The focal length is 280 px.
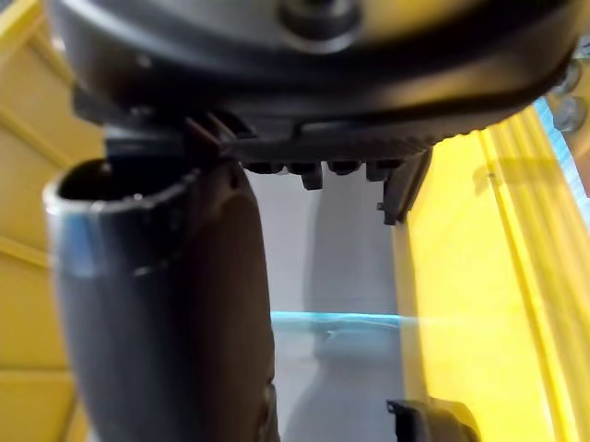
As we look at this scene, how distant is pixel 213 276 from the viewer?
4.9 centimetres

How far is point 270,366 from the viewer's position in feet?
0.25

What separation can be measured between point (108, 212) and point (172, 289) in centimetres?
1.4

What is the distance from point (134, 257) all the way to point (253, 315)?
3.1 cm

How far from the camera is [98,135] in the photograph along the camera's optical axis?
0.23 metres

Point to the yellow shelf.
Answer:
(461,305)

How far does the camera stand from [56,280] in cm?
3.8

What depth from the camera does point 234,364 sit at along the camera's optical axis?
5.6 cm

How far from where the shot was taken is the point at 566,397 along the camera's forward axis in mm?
124

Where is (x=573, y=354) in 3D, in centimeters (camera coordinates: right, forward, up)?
(12.7, 12.9, -5.9)

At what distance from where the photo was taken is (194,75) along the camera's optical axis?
0.05 metres

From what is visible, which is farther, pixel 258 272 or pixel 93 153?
pixel 93 153

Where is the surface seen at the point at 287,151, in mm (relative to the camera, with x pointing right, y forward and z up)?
(-4, 70, 19)

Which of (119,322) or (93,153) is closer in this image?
(119,322)

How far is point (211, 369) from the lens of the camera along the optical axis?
5.0 cm

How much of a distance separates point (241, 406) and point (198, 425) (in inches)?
0.44

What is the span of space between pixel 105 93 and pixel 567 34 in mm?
86
